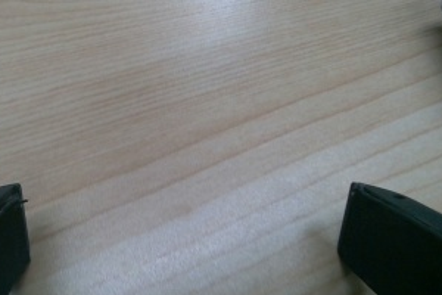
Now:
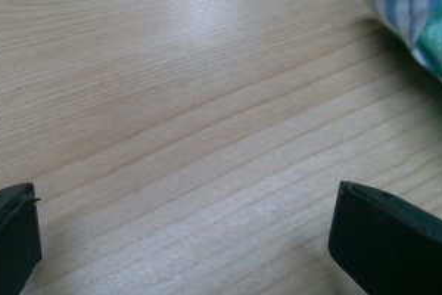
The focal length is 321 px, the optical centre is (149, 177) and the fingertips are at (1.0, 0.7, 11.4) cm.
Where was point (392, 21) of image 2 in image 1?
out of view
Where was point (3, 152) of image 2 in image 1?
[39, 160]
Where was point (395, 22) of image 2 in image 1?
out of view
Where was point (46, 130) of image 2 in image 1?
[87, 137]
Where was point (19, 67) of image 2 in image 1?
[56, 64]
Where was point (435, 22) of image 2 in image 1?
out of view
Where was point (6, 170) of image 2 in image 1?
[43, 181]
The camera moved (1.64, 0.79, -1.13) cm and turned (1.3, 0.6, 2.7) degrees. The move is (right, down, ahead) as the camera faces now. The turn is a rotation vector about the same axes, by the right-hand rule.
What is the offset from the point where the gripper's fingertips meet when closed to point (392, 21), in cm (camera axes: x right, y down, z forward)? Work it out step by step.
Match in image 1: out of view, so can't triangulate
Depth by eye ≈ 13.3 cm
Right of the camera = (x - centre x) · depth / focal length = (392 - 149) · 13.3 / 321 = 10.1 cm
Down from the camera = (y - centre y) · depth / focal length = (21 - 177) · 13.3 / 321 = -6.5 cm
Offset = (right, down, depth) - fingertips = (10.1, -6.5, 13.3) - (1.0, 0.7, 11.4) = (9.1, -7.2, 1.9) cm
Between the fingers? no
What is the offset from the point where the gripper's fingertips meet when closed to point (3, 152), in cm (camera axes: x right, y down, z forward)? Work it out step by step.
Match in image 1: (39, 160)
Lens distortion: small
Corrected for the turn = (39, 160) rotated by (-1.3, -0.6, -2.7) degrees = (35, 173)
Parallax in x = 35 - 3 = 32 px
Pixels from centre = 35 - 149 = -114 px
Depth = (focal length · move right - pixels from centre · move ahead) / parallax = (321 · 1.64 - (-114) · (-1.13)) / 32 = (526.44 - 128.82) / 32 = 397.62 / 32 = 12.4 cm
Right of the camera = (x - centre x) · depth / focal length = (3 - 149) · 12.4 / 321 = -5.6 cm
Down from the camera = (y - centre y) · depth / focal length = (152 - 177) · 12.4 / 321 = -1.0 cm
Offset = (right, down, depth) - fingertips = (-5.6, -1.0, 12.4) - (1.0, 0.7, 11.4) = (-6.6, -1.7, 1.0) cm
Between the fingers? no
